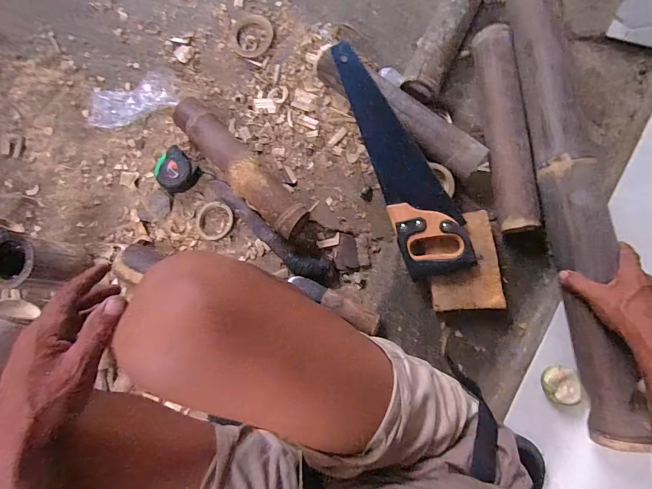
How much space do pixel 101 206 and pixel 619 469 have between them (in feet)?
3.397

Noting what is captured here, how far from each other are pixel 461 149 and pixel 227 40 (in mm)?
540

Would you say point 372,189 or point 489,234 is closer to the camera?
point 489,234

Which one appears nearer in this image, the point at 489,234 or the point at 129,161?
the point at 489,234

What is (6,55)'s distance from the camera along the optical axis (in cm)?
74.9

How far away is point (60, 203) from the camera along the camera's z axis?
2.435ft

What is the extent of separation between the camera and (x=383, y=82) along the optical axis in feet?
2.090

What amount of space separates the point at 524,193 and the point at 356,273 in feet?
1.051

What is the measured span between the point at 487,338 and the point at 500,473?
30.0 cm

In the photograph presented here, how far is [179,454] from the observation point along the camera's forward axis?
13.90 inches

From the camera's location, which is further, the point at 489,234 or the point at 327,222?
the point at 327,222

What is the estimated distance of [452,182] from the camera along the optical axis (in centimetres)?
61.9

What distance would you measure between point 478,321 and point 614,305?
22.0 cm

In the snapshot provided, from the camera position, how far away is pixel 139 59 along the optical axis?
30.04 inches

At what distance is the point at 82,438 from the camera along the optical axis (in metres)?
0.285

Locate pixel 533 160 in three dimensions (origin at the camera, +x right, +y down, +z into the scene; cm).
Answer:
(35.1, -14.1, 59.1)

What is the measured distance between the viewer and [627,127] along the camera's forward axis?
2.000 ft

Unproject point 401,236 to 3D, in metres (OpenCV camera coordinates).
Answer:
(0.129, -0.014, 0.599)

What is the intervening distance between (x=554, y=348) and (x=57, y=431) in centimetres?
63.8

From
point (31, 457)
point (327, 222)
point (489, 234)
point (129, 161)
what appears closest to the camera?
point (31, 457)

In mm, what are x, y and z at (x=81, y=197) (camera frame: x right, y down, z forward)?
(-525, -101, 750)

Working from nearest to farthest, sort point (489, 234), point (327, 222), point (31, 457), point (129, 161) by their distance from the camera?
point (31, 457) < point (489, 234) < point (327, 222) < point (129, 161)

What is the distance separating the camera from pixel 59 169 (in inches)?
29.37
